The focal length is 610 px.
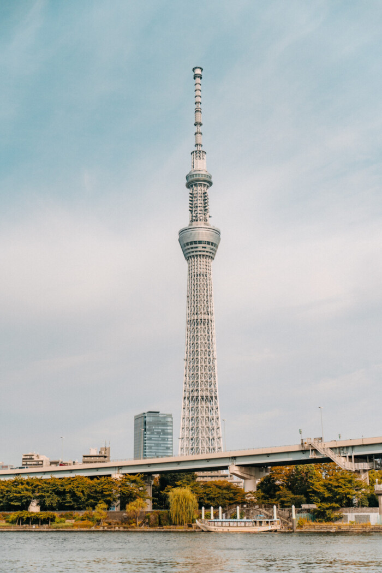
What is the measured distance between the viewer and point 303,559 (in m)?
59.1

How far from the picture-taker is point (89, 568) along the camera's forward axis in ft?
179

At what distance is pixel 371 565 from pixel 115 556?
26.5m

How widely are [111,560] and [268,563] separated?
15.8m

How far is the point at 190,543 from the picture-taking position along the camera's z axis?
77.9m

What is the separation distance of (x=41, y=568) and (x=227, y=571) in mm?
17118

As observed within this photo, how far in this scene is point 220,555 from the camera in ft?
209

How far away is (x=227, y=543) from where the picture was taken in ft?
255

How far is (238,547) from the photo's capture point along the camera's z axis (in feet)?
241

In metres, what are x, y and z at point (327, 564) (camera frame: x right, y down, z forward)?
(12.27, 24.96, 54.94)

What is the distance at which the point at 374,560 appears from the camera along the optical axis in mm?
56594

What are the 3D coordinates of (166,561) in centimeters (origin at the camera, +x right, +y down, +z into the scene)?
(-235, 2662, 5919)

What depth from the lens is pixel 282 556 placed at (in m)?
62.0

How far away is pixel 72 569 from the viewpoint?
54406 mm

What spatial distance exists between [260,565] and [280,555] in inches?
360

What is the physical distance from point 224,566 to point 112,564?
35.8ft

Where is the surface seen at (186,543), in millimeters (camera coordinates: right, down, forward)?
(-590, 32667, 77875)

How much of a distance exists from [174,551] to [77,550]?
12.0 m
